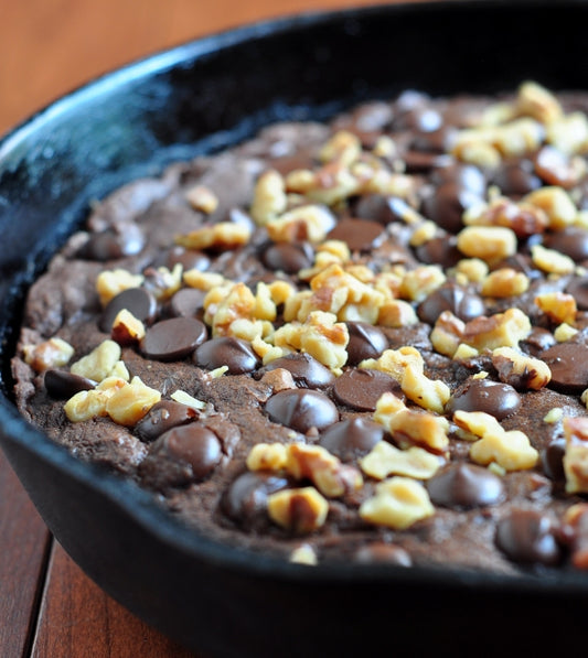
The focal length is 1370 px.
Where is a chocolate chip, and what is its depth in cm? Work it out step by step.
Position in the image: (466, 487)
Endpoints: (426, 485), (503, 487)
Span in pixels = √((503 - 426)² + (487 - 485)²) = 77 px
Actual span ≈ 1.2 cm
Distance = focal length · actual span / span in pixels = 1370 · 1.2 / 77 = 21.4 cm
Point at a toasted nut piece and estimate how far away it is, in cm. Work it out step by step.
Position in the image: (399, 462)
Endpoints: (360, 460), (440, 464)
Span in pixels = √((440 - 360)² + (464 - 460)²) = 80 px
Actual span ≈ 1.3 cm
Distance = focal length · actual span / span in pixels = 1370 · 1.3 / 80 = 22.3 cm
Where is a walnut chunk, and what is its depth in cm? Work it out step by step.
Position in the image: (397, 504)
Endpoints: (360, 510), (428, 498)
Span in pixels = √((428 - 360)² + (510 - 498)²) = 69 px
Actual span ≈ 1.1 cm
Distance = focal length · actual span / span in pixels = 1370 · 1.1 / 69 = 21.8 cm
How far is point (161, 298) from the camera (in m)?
0.275
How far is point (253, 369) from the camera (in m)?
0.249
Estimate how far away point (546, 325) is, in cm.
26.2
